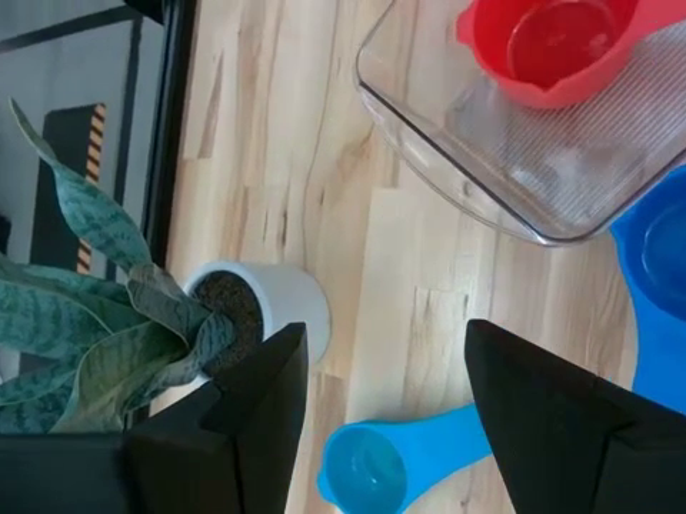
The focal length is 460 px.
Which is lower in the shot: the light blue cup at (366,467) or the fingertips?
The light blue cup at (366,467)

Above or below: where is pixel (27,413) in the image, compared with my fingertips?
Below

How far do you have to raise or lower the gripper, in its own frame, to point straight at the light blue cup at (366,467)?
19.5 cm down

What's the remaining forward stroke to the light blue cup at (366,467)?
Roughly 16.3 cm

